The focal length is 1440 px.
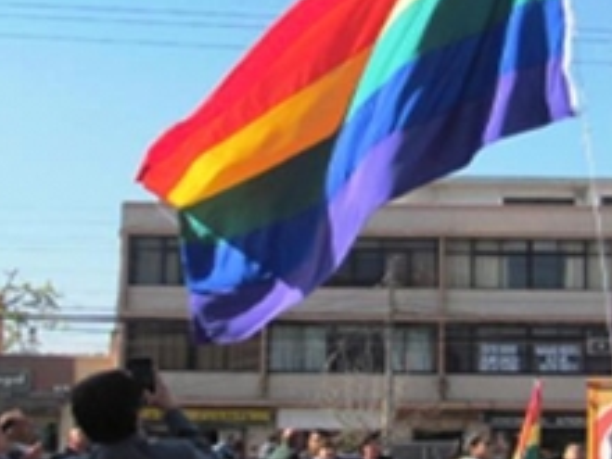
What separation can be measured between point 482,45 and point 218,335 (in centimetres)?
239

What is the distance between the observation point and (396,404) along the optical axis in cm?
5590

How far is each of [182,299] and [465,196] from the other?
47.9 ft

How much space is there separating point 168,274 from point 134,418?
52707 mm

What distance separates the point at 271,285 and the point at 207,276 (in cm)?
38

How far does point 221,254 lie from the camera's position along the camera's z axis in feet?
27.4

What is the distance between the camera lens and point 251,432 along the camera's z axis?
57701 mm

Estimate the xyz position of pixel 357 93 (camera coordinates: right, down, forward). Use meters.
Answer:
(0.31, -0.82, 8.64)

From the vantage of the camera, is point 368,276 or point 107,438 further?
point 368,276

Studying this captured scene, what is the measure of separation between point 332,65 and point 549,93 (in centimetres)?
131

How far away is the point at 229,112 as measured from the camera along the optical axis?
28.1 feet

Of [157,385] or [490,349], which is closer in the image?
[157,385]

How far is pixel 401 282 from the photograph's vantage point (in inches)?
2292

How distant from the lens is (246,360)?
2302 inches

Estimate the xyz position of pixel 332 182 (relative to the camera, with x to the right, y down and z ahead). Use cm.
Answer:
(16, -28, 844)

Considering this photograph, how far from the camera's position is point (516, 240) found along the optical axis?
58.4m

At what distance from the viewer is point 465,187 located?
65.4 m

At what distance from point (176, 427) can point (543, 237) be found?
5376 centimetres

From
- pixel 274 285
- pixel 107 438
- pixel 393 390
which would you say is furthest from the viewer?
pixel 393 390

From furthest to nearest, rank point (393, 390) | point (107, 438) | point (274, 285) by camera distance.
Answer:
1. point (393, 390)
2. point (274, 285)
3. point (107, 438)

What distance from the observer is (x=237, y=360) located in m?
58.3

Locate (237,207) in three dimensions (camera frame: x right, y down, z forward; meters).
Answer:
(-0.40, -0.13, 8.42)
